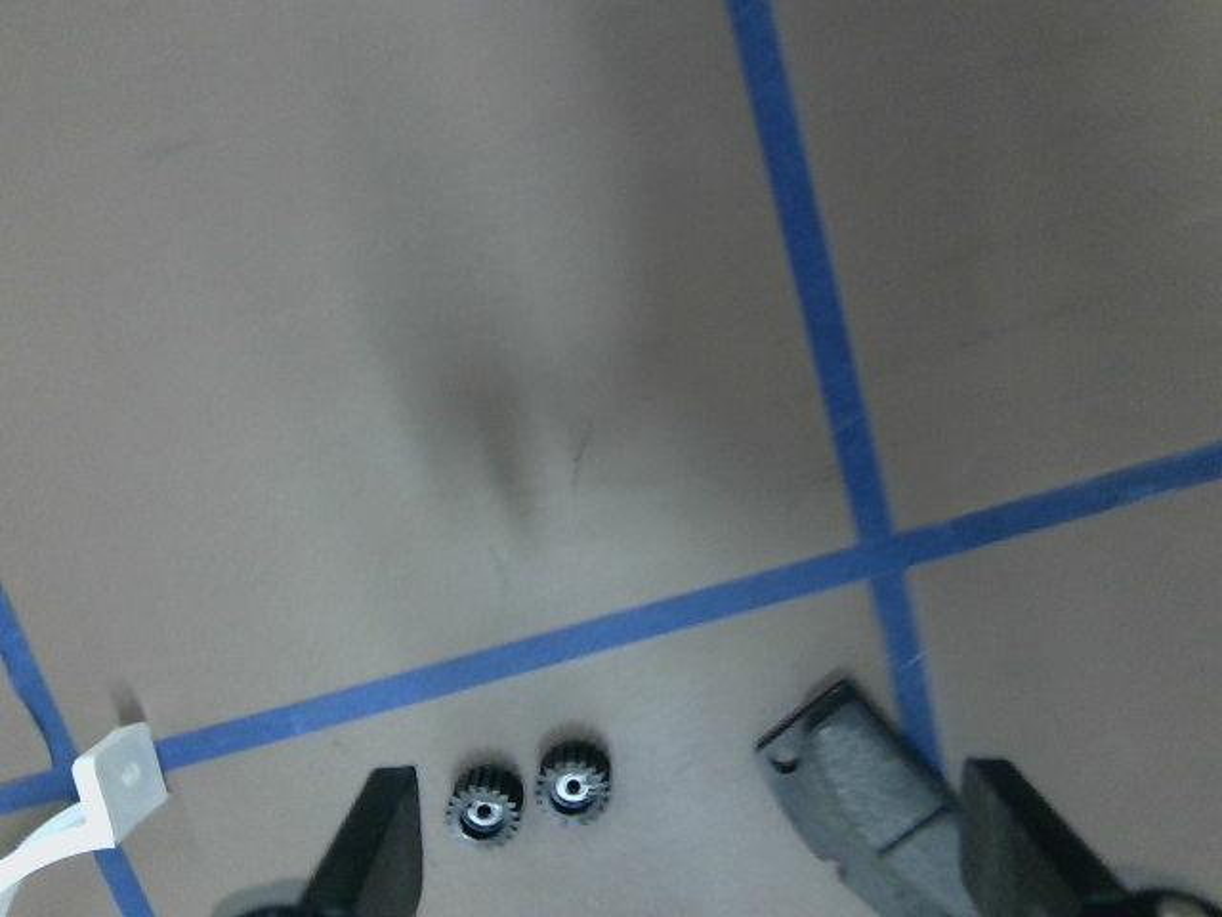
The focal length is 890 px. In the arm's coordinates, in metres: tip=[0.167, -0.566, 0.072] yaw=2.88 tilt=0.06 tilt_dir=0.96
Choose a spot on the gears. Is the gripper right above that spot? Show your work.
Gears: pixel (575, 780)
Going straight down, the gripper lands at: (669, 616)
Gap right in the picture ≈ -0.028 m
Gap up in the picture ≈ -0.048 m
Picture right, in the arm's axes = (cos(yaw), sin(yaw)) = (cos(2.88), sin(2.88)) = (-0.966, 0.259)
Picture up, in the arm's axes = (-sin(yaw), cos(yaw)) = (-0.259, -0.966)
Move = gap right * picture right + gap up * picture up = -0.028 * (-0.966, 0.259) + (-0.048) * (-0.259, -0.966) = (0.039, 0.039) m
New position = tip + move = (0.167, -0.566) + (0.039, 0.039) = (0.206, -0.527) m
Distance to move = sqrt(0.039^2 + 0.039^2) = 0.055 m
Lined up (within 0.02 m)? 0.055 >= 0.02, so no
